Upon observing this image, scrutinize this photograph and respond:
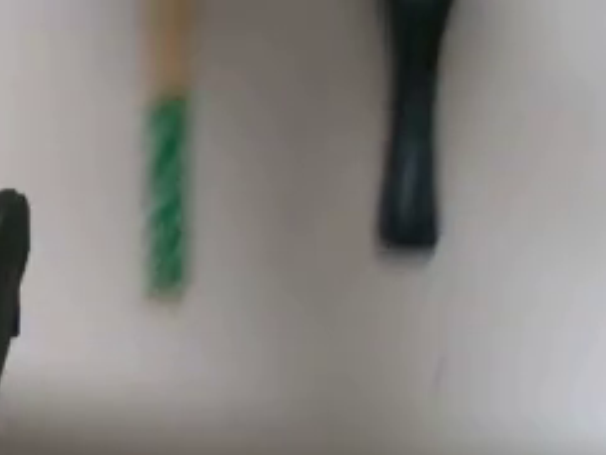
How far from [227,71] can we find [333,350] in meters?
0.113

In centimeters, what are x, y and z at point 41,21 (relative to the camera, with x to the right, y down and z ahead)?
(-10.0, -7.9, 31.3)

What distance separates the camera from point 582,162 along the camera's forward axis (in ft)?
0.983

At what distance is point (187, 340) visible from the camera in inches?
12.53

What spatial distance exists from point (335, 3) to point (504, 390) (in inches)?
6.14

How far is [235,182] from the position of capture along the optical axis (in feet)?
1.034

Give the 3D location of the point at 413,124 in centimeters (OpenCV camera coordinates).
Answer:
(3.9, -3.7, 29.8)

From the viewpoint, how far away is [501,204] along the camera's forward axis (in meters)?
0.304

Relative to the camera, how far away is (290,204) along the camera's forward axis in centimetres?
31.4

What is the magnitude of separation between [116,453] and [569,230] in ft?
0.634

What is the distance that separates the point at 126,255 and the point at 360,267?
0.091 m

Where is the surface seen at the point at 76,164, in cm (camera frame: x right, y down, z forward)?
(-8.9, -2.4, 31.9)

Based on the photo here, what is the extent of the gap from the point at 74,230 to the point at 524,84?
17.9 centimetres

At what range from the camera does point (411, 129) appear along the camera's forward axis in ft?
0.977

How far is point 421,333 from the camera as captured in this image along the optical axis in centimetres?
30.8

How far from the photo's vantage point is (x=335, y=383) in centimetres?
31.3

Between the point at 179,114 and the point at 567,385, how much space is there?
176mm

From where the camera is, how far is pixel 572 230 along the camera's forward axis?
11.84 inches
